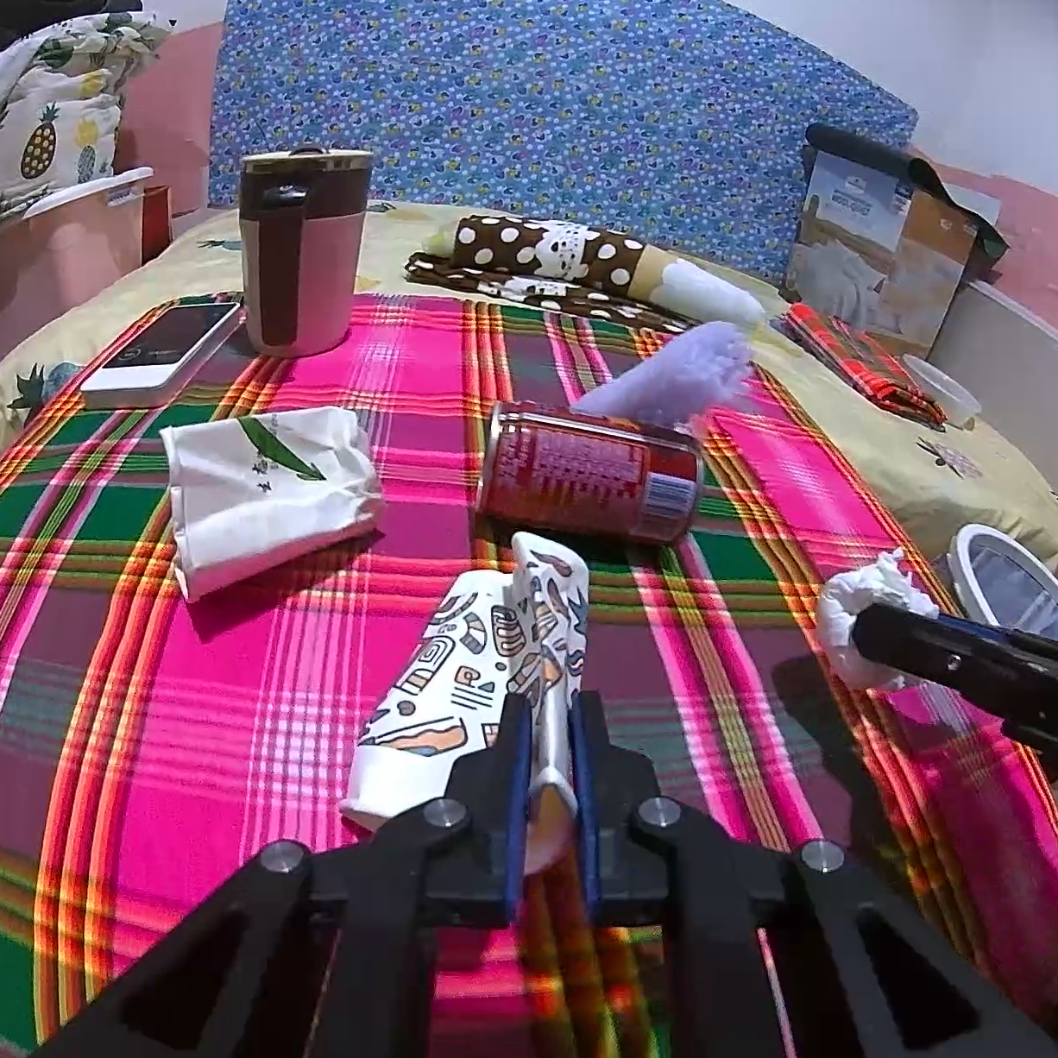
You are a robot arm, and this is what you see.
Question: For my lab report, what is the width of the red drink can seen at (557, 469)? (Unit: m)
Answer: 0.046

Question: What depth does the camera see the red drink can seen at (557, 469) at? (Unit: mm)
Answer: 194

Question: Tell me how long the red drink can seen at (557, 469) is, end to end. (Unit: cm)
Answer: 8.6

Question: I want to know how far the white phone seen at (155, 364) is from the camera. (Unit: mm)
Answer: 242

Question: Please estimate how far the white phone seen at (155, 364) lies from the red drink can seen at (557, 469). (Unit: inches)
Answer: 10.4

